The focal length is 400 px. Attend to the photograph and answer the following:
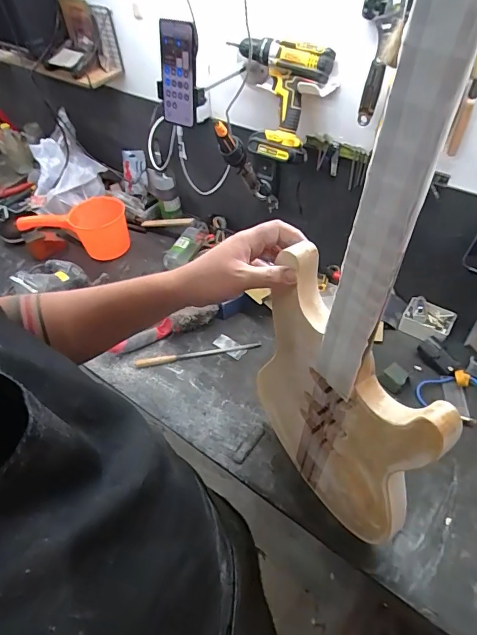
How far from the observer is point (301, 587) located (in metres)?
1.284

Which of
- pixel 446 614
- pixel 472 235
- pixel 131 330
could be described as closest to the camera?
pixel 131 330

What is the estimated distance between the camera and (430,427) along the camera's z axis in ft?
1.316

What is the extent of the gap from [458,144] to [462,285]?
1.090 feet

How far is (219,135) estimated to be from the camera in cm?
80.9

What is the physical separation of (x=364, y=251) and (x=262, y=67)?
0.646 metres

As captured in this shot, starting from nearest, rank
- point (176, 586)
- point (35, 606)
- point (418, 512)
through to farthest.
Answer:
point (35, 606), point (176, 586), point (418, 512)

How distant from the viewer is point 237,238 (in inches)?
19.09

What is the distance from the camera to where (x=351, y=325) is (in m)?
0.410

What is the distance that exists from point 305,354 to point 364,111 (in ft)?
1.668

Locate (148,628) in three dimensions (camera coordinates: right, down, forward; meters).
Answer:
(-0.057, 0.198, 0.257)

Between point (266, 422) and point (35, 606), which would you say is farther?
point (266, 422)

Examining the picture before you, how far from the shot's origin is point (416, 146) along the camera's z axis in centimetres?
27.8

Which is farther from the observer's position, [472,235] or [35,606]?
[472,235]

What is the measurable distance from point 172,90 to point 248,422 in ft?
2.180

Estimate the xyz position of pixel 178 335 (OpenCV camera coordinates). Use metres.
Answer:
(-0.147, 0.044, 0.985)

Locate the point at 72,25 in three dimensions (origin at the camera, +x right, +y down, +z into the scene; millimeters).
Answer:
(-453, -798, 1104)

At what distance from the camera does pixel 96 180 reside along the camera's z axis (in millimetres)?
1356

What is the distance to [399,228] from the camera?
31.3 centimetres

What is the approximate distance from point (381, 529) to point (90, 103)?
54.63 inches

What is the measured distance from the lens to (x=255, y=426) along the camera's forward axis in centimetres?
82.7

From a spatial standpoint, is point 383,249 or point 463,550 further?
point 463,550

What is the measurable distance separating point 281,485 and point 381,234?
1.844 feet
